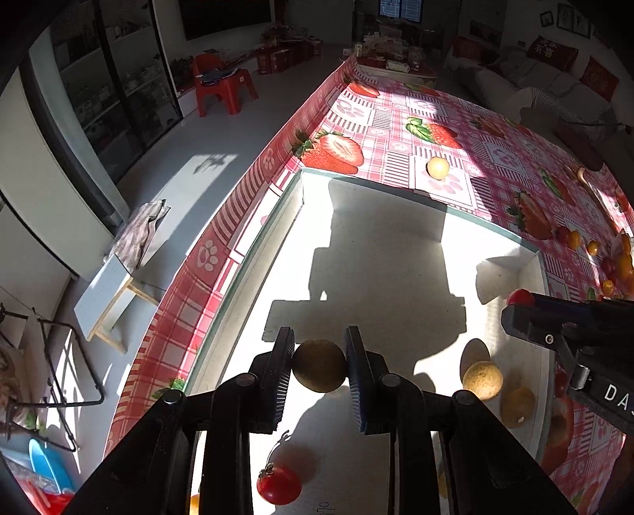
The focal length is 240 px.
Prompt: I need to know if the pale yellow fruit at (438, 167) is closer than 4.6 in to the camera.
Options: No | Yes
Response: No

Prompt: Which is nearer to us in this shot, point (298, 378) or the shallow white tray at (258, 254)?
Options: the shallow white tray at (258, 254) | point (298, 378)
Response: point (298, 378)

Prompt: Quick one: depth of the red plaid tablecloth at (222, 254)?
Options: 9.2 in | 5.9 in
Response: 5.9 in

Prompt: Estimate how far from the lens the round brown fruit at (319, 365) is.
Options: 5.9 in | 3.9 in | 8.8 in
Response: 3.9 in

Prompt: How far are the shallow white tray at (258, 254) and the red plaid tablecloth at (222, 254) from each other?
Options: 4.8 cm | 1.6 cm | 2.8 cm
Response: 2.8 cm

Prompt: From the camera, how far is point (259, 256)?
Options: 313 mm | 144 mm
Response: 144 mm

